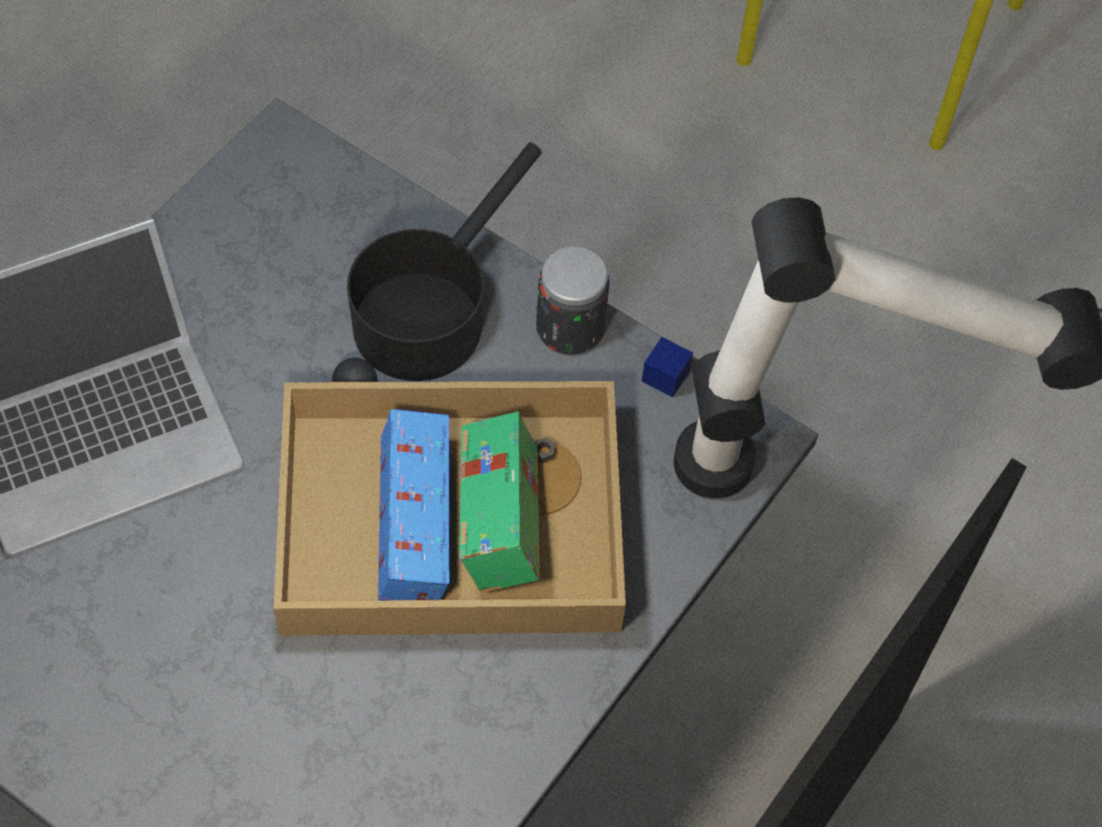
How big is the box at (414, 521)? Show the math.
True size ≈ 23.3 cm
Edges: (413, 600), (416, 411)
Size in the image = √((416 − 413)² + (600 − 411)²) = 189 px
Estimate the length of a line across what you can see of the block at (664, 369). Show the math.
True size ≈ 6.2 cm
Edges: (655, 388), (677, 344)
Size in the image = √((677 − 655)² + (388 − 344)²) = 49 px
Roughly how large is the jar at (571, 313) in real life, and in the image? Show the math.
True size ≈ 14.2 cm
Edges: (569, 354), (576, 247)
Size in the image = √((576 − 569)² + (354 − 247)²) = 107 px
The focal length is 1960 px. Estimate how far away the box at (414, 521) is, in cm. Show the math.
Distance from the camera = focal length × true size ÷ size in the image = 1960 × 23.3 ÷ 189 = 241.6 cm
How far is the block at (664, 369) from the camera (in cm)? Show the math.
Distance from the camera = focal length × true size ÷ size in the image = 1960 × 6.2 ÷ 49 = 248.0 cm
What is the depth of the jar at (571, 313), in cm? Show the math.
Distance from the camera = focal length × true size ÷ size in the image = 1960 × 14.2 ÷ 107 = 260.1 cm
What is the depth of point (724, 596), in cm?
300.5
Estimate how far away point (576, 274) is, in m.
2.408
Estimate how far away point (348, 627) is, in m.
2.268
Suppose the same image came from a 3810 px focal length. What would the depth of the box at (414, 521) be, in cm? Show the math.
Distance from the camera = focal length × true size ÷ size in the image = 3810 × 23.3 ÷ 189 = 469.7 cm
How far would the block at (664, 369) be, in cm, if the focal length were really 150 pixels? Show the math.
Distance from the camera = focal length × true size ÷ size in the image = 150 × 6.2 ÷ 49 = 19.0 cm
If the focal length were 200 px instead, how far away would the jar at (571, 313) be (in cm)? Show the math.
Distance from the camera = focal length × true size ÷ size in the image = 200 × 14.2 ÷ 107 = 26.5 cm
